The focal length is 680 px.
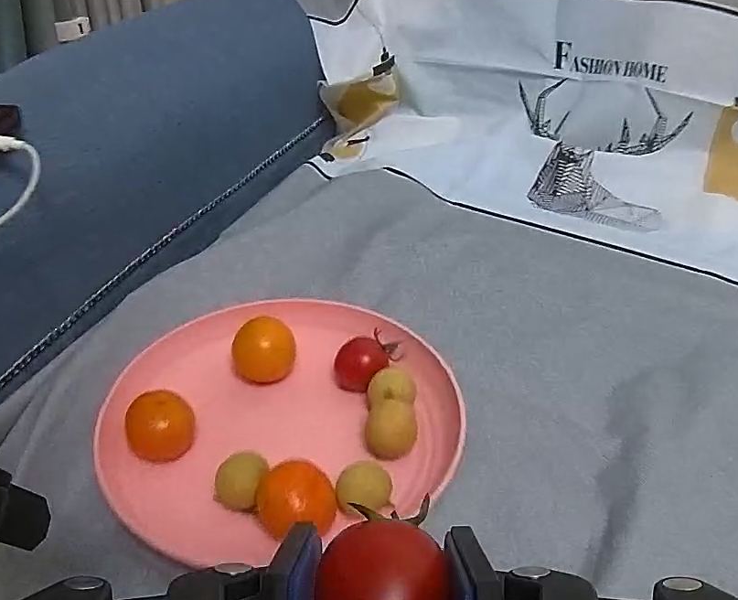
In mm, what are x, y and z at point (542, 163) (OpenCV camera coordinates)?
(161, -131, 622)

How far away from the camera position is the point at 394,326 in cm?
41.9

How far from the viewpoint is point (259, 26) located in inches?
23.59

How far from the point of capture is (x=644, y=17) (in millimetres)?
576

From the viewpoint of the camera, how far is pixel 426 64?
0.693 meters

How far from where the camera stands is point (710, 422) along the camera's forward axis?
37.5 centimetres

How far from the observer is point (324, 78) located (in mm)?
648

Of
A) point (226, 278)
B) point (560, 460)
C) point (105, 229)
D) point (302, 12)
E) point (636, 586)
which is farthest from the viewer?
point (302, 12)

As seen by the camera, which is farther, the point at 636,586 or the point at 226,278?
the point at 226,278

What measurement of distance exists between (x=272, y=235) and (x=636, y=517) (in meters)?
0.333

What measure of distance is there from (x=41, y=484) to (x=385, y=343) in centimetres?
21.6

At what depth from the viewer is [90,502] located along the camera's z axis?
0.332 meters

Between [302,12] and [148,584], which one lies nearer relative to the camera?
[148,584]

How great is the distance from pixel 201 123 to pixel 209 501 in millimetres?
303

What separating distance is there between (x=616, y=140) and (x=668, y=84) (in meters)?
0.076

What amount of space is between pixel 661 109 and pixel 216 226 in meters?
0.421

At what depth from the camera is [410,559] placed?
0.406 feet

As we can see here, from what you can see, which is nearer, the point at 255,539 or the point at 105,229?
the point at 255,539

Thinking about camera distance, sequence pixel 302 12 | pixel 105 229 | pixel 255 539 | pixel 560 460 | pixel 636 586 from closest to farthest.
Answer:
pixel 636 586
pixel 255 539
pixel 560 460
pixel 105 229
pixel 302 12

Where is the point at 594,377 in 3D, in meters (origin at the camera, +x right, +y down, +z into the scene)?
(0.142, 0.047, 0.415)

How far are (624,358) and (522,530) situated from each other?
15.7 cm

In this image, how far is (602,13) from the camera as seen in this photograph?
0.601m

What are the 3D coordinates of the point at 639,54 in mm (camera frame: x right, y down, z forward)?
(253, -240, 589)
